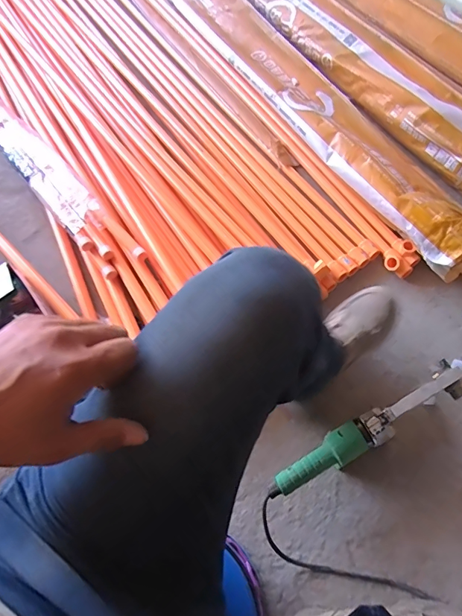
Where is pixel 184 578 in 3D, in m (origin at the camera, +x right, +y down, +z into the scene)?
(-0.037, 0.233, 0.397)

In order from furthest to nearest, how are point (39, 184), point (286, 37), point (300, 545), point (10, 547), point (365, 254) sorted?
point (286, 37) → point (39, 184) → point (365, 254) → point (300, 545) → point (10, 547)

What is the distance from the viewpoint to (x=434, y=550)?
0.69m

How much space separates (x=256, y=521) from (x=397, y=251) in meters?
0.61

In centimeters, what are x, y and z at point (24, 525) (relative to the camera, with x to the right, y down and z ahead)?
(-17.3, 18.3, 40.1)

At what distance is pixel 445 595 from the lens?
2.228 feet

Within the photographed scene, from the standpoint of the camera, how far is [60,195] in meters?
1.00

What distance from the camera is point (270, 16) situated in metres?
1.30

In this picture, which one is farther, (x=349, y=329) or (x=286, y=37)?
(x=286, y=37)

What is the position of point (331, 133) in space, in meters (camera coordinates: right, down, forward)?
(0.254, -0.439, 0.987)

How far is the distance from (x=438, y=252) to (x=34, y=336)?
763mm

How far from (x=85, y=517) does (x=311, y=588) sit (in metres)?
0.49

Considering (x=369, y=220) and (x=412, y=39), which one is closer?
(x=369, y=220)

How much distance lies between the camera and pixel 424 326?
2.812ft

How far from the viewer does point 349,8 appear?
3.927 feet

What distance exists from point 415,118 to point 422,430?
0.77m

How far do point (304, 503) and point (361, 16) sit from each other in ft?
4.37

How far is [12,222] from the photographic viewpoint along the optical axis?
43.57 inches

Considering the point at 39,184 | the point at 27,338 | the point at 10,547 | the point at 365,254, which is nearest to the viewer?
the point at 27,338

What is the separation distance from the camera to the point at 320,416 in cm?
79.9

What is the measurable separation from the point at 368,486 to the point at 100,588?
1.699 feet

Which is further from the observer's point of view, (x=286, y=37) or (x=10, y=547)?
(x=286, y=37)

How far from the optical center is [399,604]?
0.67 meters
